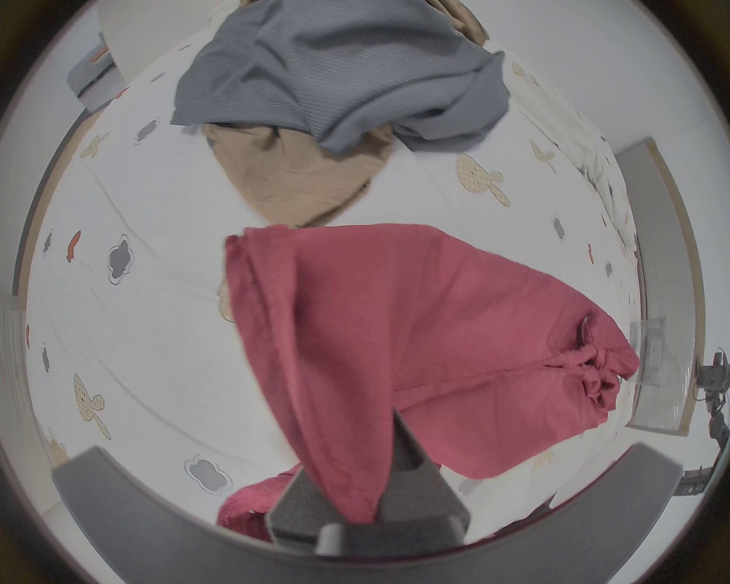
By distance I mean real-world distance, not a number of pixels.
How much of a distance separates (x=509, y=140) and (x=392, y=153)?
259mm

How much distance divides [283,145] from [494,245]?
221 mm

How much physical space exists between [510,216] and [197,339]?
0.341m

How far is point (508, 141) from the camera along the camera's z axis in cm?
23.1

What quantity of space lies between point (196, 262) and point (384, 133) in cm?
18.7

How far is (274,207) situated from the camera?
4.84 inches

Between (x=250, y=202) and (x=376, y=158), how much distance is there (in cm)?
11.4

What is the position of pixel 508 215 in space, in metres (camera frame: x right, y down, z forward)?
(0.174, -0.093, 0.198)

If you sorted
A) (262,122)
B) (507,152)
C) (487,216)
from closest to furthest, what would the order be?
(262,122) < (487,216) < (507,152)

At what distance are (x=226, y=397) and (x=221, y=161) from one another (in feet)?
0.620

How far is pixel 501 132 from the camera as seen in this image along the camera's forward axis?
23.2 cm

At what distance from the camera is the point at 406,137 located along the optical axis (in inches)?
6.44

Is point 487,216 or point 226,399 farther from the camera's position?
point 487,216

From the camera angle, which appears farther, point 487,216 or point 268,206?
point 487,216

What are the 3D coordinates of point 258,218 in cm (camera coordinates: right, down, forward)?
(-8.3, -5.8, 13.8)

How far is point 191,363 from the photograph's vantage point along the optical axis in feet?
0.378

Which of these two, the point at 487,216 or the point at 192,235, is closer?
the point at 192,235

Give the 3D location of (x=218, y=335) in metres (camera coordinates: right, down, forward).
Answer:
(-0.108, 0.031, 0.123)

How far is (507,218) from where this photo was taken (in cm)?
19.7

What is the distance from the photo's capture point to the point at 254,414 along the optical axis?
4.77 inches

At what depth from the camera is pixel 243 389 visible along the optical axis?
122mm

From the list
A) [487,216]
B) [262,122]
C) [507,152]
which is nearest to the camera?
[262,122]

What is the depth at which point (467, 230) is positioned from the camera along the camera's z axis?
17.9cm
